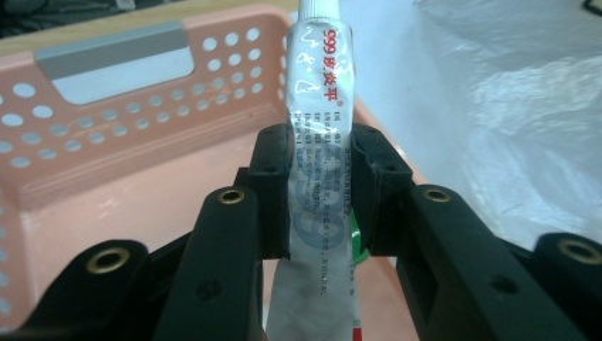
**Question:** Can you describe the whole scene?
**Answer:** A black gripper holds a whitish tube with red and dark printing upright between its jaws. Behind it is a pink basket with round holes and a grey handle section, with something green partly hidden behind the tube. Crinkled, translucent plastic lies to the right.

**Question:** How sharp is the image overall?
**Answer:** Somewhat soft and grainy

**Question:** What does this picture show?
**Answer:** A black two-fingered gripper is holding a printed tube above a pink plastic basket.

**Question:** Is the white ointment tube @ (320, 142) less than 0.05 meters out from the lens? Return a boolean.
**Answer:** False

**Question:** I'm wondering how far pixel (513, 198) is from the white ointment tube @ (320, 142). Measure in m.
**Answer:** About 0.217 meters.

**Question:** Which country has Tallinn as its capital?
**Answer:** Estonia

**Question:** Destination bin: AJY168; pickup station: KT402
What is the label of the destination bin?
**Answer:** The destination bin is AJY168.

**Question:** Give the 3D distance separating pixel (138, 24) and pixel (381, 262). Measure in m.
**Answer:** About 0.344 meters.

